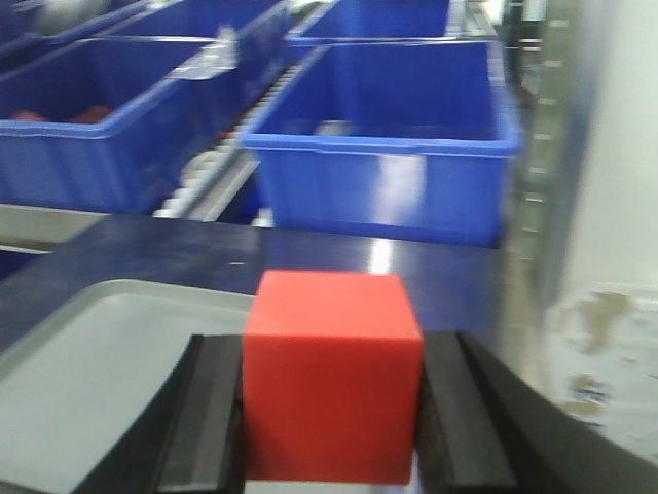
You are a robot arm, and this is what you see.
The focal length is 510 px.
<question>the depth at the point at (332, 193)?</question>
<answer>Approximately 67.4 cm</answer>
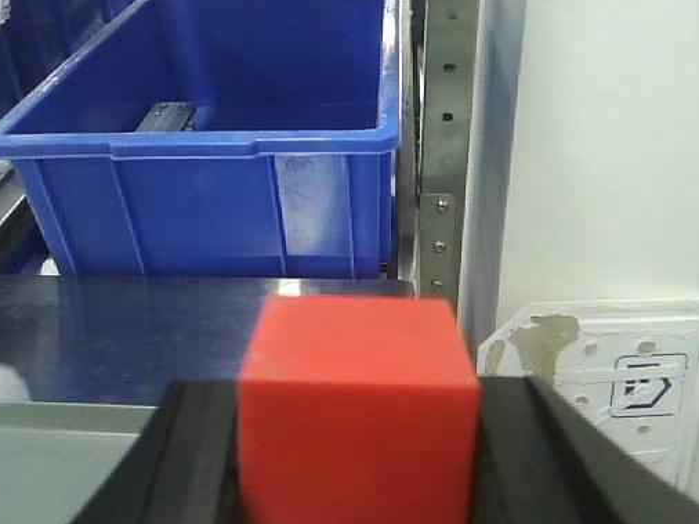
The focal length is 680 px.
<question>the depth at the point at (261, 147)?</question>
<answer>Approximately 54.5 cm</answer>
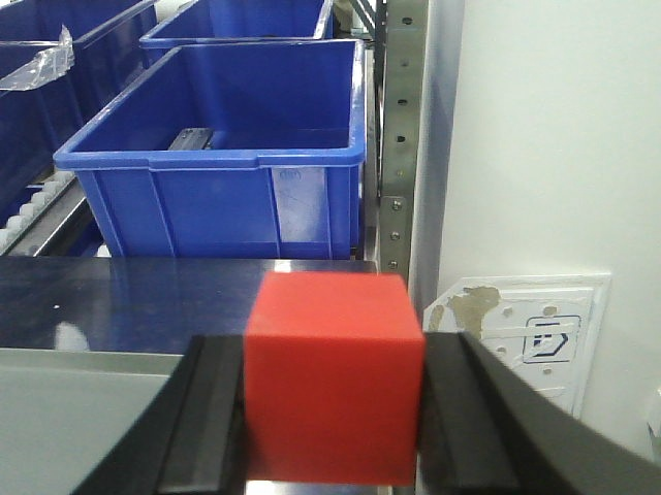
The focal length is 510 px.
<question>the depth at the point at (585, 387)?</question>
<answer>Approximately 92.5 cm</answer>
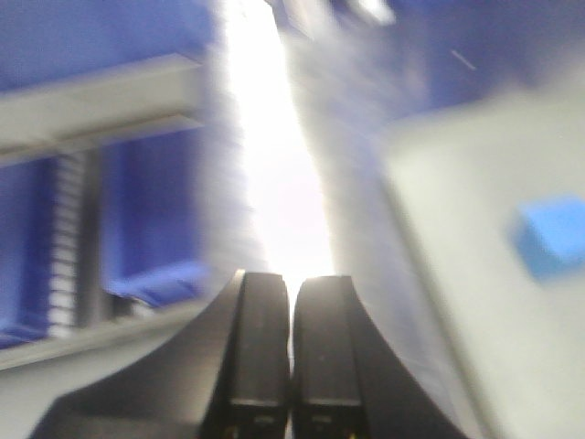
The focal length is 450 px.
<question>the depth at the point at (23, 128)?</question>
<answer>Approximately 50.8 cm</answer>
